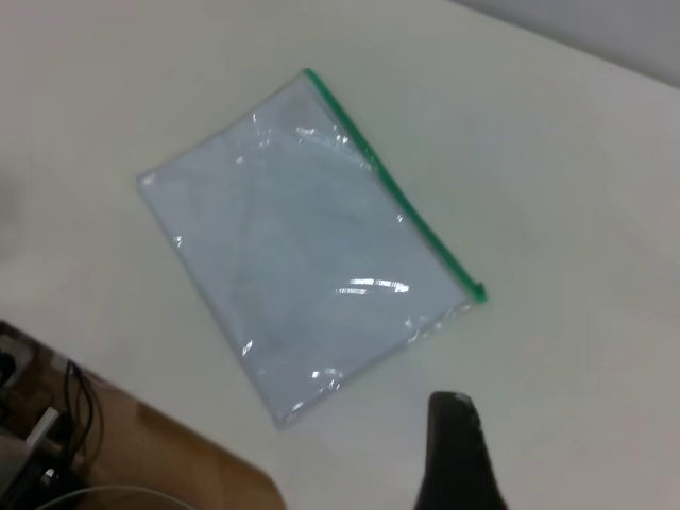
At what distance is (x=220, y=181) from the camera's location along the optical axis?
2.295ft

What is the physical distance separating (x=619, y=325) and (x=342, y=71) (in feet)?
1.325

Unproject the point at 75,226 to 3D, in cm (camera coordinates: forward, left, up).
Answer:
(68.8, 27.3, 3.6)

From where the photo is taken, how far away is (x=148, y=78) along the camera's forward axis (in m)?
0.758

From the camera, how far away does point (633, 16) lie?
0.708m

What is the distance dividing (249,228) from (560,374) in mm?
337

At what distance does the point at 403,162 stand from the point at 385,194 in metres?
0.045

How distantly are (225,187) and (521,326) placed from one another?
13.24 inches

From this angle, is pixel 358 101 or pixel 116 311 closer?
pixel 116 311

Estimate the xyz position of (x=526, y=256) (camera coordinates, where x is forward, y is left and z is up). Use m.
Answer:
(0.649, -0.192, 0.004)

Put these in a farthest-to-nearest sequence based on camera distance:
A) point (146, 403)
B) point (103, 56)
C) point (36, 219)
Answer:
point (103, 56), point (36, 219), point (146, 403)

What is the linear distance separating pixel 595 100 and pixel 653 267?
0.657 feet

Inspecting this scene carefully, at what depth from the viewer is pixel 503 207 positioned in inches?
26.41

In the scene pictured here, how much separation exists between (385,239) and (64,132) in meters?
0.384

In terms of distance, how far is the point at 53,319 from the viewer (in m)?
0.649

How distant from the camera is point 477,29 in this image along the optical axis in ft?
2.499

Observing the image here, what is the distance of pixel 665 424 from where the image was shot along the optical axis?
58.0 centimetres

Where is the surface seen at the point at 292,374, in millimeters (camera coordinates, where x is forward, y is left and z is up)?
(613, 39, -108)

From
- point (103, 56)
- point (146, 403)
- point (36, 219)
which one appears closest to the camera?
point (146, 403)

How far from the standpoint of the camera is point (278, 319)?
635mm

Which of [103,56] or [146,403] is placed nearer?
[146,403]

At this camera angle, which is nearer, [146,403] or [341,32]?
[146,403]

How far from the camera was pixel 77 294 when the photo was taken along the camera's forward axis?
2.158ft
